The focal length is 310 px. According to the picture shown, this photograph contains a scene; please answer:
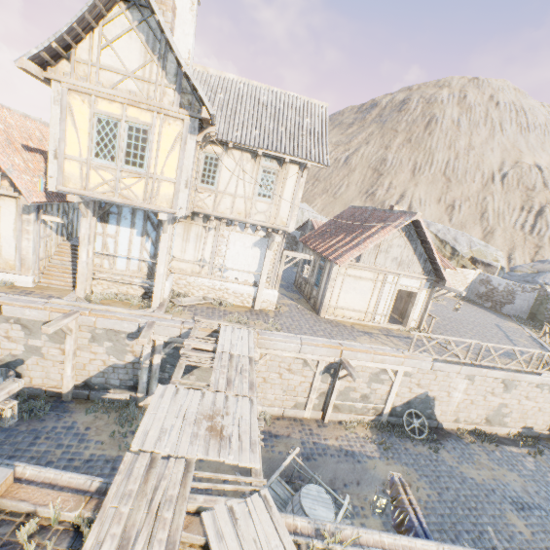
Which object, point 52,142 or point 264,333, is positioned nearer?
point 52,142

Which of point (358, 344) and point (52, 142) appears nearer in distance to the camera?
point (52, 142)

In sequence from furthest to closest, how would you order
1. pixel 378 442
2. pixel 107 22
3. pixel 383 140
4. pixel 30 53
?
pixel 383 140 > pixel 378 442 > pixel 107 22 > pixel 30 53

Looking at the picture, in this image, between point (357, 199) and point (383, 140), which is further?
point (383, 140)

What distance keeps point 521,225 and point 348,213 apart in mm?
46685

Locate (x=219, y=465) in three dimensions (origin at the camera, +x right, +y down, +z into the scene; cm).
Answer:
(-179, 612, 978)

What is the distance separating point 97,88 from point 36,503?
9950mm

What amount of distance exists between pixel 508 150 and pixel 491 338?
6764 centimetres

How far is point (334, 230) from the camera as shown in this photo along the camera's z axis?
19.4 metres

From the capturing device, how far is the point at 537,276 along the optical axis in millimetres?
29566

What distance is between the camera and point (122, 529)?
422 centimetres

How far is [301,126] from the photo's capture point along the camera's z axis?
14086 mm

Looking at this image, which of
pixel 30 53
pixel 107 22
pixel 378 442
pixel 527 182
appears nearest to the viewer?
pixel 30 53

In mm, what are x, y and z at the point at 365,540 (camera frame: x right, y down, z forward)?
(1505, 4440, 5124)

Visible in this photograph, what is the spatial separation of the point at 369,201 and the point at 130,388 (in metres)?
57.0

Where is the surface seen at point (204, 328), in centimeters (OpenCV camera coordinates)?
(-261, 200, 1142)

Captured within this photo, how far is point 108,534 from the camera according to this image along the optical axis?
13.4 ft

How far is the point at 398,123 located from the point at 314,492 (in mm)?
86937

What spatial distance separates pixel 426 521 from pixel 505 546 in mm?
2338

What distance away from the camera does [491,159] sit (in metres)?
65.7

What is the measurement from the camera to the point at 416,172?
64.1m

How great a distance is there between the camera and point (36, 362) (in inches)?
420

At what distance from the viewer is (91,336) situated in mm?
10769
